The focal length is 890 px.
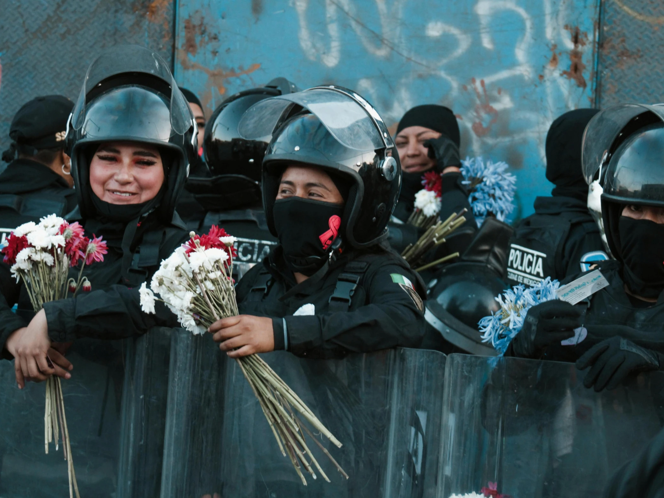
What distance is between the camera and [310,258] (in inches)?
127

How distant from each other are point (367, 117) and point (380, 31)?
2.88 metres

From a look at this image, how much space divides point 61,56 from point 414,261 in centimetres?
316

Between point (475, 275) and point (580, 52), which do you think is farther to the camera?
point (580, 52)

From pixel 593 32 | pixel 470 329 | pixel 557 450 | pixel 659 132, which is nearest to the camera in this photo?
pixel 557 450

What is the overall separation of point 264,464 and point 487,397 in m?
0.71

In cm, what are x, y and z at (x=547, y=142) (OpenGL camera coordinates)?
(129, 64, -535)

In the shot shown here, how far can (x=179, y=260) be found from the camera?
2722 millimetres

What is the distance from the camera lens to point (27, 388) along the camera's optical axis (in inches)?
120

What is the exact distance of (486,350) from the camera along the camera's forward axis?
14.8ft

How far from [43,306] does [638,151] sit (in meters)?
2.08

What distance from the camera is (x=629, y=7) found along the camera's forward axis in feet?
18.9

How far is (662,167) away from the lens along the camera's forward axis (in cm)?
300

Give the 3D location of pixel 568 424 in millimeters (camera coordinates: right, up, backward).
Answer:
(667, -493, -2514)

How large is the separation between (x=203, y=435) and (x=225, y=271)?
53cm

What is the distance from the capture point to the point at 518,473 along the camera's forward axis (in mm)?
2536

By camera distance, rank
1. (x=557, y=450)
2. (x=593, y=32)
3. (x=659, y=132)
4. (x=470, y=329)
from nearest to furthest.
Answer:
(x=557, y=450), (x=659, y=132), (x=470, y=329), (x=593, y=32)

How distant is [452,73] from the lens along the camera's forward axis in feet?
19.8

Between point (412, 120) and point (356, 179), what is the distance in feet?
8.71

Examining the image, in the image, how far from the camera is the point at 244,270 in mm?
4030

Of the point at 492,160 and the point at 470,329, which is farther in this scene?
the point at 492,160

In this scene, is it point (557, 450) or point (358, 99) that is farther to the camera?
point (358, 99)

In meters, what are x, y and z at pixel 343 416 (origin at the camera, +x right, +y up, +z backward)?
(0.04, -0.50, -2.67)
